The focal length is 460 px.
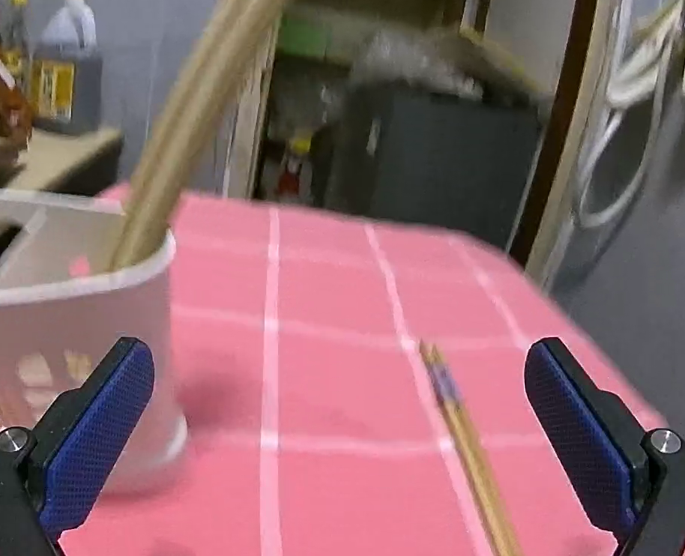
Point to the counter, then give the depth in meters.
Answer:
(63, 158), 0.552 meters

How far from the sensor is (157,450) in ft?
0.631

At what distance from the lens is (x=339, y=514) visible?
21.1 cm

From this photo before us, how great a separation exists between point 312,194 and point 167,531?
1751mm

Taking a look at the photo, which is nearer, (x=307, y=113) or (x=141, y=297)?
(x=141, y=297)

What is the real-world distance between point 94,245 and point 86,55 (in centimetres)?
61.2

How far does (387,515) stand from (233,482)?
0.079 meters

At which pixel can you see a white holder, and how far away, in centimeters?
(18, 330), 12.3 centimeters

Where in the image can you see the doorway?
[453, 23]

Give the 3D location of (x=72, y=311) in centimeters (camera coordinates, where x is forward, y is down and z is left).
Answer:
(12.8, 1.3, 8.5)

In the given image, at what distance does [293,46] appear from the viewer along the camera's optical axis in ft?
5.669

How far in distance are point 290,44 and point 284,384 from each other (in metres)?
1.780

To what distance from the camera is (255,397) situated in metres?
0.267

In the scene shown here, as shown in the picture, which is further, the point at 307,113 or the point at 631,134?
the point at 307,113

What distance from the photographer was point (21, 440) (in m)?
0.066

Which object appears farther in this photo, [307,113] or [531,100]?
[307,113]

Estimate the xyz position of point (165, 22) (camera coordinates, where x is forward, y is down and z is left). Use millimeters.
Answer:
(656, -428, 306)

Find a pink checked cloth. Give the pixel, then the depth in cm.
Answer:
(333, 308), 36.6 cm

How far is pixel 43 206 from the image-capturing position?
0.556 feet

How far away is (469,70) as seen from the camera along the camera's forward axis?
1.229 meters

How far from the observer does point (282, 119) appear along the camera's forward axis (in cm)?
196.8
